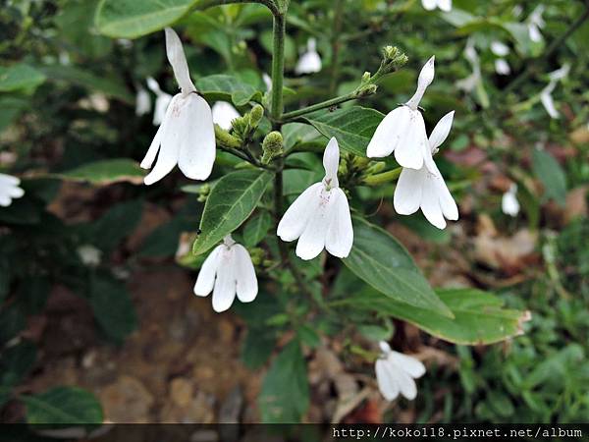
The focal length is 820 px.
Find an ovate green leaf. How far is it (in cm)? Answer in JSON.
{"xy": [390, 268], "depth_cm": 30.9}
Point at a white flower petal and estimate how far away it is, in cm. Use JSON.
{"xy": [168, 141], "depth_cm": 25.7}
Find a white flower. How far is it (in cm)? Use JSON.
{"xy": [183, 126], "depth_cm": 25.7}
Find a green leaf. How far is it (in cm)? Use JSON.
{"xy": [464, 309], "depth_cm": 35.1}
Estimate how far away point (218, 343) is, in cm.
48.5
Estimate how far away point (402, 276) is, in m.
0.309
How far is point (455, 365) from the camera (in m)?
0.446
